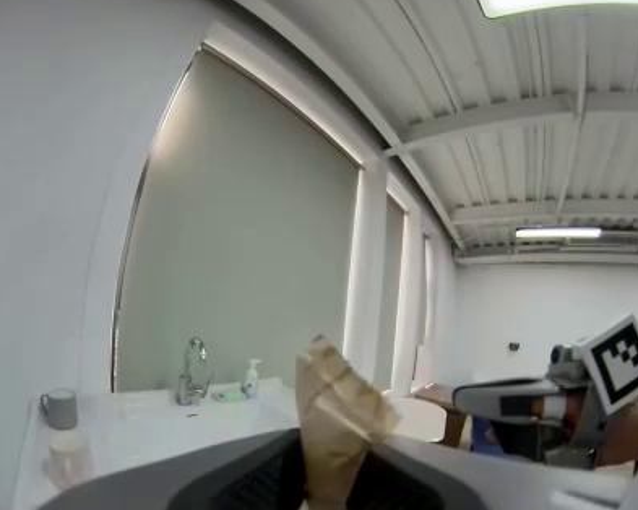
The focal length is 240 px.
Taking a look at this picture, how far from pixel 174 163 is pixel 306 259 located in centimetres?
92.5

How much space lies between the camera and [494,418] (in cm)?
16.8

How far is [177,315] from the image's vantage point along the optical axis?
921 millimetres

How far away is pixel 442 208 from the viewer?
3032 millimetres

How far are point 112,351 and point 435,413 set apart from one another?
205.4 centimetres

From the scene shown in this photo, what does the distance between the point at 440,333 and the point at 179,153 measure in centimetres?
376.5

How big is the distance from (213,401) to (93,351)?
1.513 feet

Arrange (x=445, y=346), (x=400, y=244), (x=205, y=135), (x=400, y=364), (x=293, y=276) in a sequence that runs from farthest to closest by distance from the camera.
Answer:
(x=445, y=346) > (x=400, y=244) > (x=400, y=364) > (x=293, y=276) > (x=205, y=135)

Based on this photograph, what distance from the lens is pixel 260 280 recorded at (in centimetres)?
129.4

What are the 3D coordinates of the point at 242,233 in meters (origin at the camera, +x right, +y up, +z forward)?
(-0.390, 0.121, 1.247)

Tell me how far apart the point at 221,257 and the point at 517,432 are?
1189 millimetres

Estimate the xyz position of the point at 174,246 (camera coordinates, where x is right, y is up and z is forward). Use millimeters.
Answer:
(-612, 59, 966)

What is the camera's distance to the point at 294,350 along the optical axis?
1408 mm

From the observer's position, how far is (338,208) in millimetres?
1960

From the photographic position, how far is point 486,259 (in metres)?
3.95

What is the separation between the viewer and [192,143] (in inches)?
42.78

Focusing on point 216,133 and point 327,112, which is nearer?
point 216,133

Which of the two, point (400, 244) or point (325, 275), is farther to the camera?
point (400, 244)

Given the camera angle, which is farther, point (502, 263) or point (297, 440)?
point (502, 263)

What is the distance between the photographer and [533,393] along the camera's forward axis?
151mm

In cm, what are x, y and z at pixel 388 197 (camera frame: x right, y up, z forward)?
(74.8, 63.7, 265.8)

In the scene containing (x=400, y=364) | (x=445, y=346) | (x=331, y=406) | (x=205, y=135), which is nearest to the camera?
(x=331, y=406)

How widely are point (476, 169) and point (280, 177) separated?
2.23 metres
